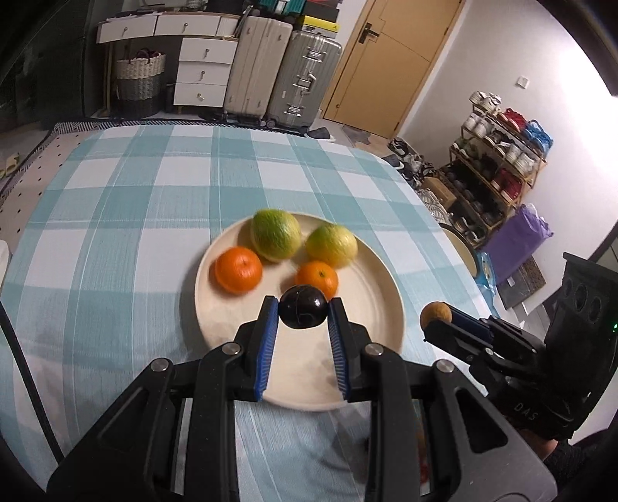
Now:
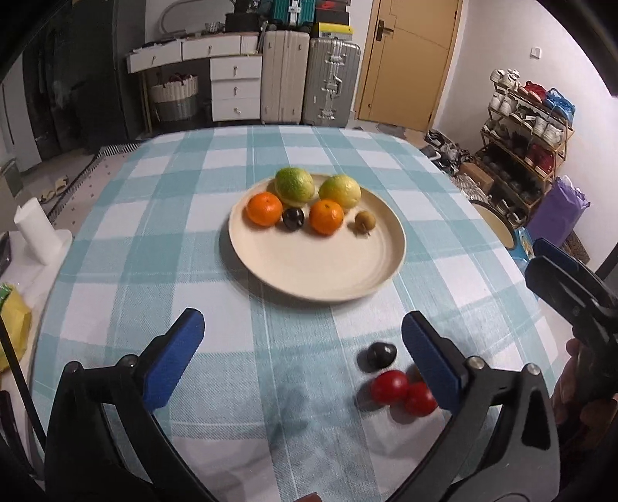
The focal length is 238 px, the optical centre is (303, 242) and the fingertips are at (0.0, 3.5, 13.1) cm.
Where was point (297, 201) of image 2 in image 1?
[281, 258]
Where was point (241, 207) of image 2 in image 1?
[208, 263]
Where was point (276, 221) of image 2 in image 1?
[254, 286]
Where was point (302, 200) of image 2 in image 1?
[287, 257]
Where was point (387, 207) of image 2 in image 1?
[382, 263]
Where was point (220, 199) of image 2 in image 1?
[177, 237]
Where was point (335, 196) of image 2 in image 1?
[329, 256]
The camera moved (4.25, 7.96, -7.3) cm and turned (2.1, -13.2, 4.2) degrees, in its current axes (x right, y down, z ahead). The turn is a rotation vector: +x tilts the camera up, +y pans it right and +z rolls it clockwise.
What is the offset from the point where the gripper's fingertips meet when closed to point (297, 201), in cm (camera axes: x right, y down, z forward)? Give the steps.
In image 1: (281, 258)
Lens distortion: small
Without the rotation = (281, 258) rotated by (-2.1, 13.2, -4.2) degrees = (338, 266)
Shift in y = 266 − 201 = 65 px
Pixels from centre = 266 − 242 = 24 px
Depth = (focal length × move down − pixels from centre × move ahead) / shift = (238 × 7.96 − 24 × (-7.3)) / 65 = (1894.48 − (-175.2)) / 65 = 2069.68 / 65 = 31.8 cm
Right of the camera = (x − centre x) × depth / focal length = (297 − 303) × 31.8 / 238 = -0.8 cm
Down from the camera = (y − centre y) × depth / focal length = (201 − 242) × 31.8 / 238 = -5.5 cm
Offset = (right, down, depth) − fingertips = (-0.8, -5.5, 31.8) − (0.0, 3.5, 13.1) = (-0.8, -9.0, 18.7) cm
Between the fingers? no
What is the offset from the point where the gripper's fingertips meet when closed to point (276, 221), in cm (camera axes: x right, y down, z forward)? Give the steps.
In image 1: (254, 286)
Lens distortion: small
Without the rotation = (254, 286) rotated by (-2.1, 13.2, -4.2) degrees = (313, 296)
Shift in y = 296 − 221 = 75 px
Pixels from centre = 296 − 242 = 54 px
Depth = (focal length × move down − pixels from centre × move ahead) / shift = (238 × 7.96 − 54 × (-7.3)) / 75 = (1894.48 − (-394.2)) / 75 = 2288.68 / 75 = 30.5 cm
Right of the camera = (x − centre x) × depth / focal length = (276 − 303) × 30.5 / 238 = -3.5 cm
Down from the camera = (y − centre y) × depth / focal length = (221 − 242) × 30.5 / 238 = -2.7 cm
Offset = (right, down, depth) − fingertips = (-3.5, -2.7, 30.5) − (0.0, 3.5, 13.1) = (-3.5, -6.2, 17.4) cm
Between the fingers? no
